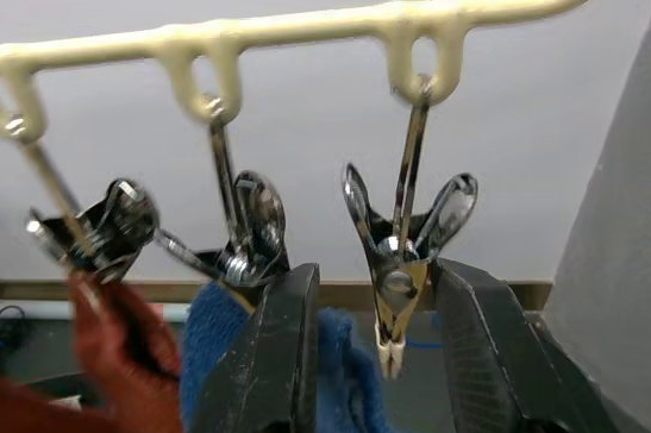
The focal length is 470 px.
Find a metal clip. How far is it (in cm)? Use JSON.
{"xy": [401, 246], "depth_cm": 10.3}
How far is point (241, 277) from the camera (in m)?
0.106
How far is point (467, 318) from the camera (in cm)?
8.0
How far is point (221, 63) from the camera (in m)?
0.110
